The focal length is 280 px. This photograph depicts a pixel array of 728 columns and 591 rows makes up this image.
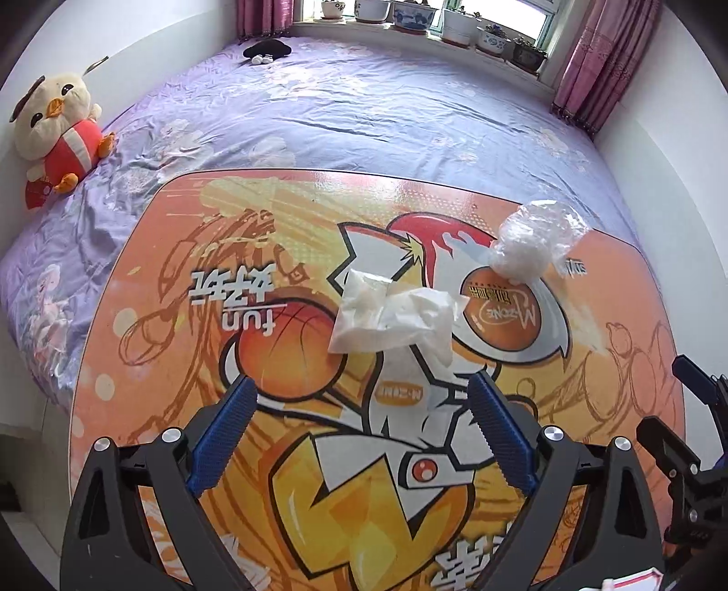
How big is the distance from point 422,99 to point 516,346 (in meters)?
0.99

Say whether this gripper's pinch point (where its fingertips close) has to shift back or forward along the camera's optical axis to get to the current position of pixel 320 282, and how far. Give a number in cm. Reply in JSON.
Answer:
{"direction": "forward", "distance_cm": 2.7}

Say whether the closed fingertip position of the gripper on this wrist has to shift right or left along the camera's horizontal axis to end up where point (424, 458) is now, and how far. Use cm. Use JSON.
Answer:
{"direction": "right", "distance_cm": 3.0}

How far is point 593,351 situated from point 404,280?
157 mm

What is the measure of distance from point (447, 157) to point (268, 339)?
0.69 metres

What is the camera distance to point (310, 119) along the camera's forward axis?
0.66 m

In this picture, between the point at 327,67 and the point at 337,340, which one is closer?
the point at 337,340

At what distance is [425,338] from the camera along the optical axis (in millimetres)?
130

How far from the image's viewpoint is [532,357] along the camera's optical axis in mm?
148

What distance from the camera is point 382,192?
0.657 ft

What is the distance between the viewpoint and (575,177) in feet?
2.40

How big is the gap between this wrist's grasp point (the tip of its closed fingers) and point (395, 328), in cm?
2.6

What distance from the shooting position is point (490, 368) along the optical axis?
14.3 cm

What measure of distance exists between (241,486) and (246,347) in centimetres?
7.3

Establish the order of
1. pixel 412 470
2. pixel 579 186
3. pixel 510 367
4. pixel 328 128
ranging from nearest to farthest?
1. pixel 412 470
2. pixel 510 367
3. pixel 328 128
4. pixel 579 186

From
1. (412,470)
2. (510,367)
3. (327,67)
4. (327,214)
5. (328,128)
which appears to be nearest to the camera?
(412,470)

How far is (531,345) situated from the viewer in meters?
0.15

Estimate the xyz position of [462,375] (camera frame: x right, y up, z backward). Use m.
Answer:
(0.054, -0.041, -0.140)

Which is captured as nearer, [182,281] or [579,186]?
[182,281]

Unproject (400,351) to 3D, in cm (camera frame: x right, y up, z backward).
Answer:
(1.9, -2.7, -14.4)

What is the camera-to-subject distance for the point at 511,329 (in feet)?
0.51

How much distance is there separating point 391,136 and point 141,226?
0.67 meters

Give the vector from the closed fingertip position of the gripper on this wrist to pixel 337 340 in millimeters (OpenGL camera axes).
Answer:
(-12, 14, -8)

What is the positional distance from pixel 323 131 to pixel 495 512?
780mm

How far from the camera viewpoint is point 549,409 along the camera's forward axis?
133mm

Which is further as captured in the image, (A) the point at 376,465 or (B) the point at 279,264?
(B) the point at 279,264

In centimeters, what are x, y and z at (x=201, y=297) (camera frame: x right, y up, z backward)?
(-9.6, 0.1, -14.6)
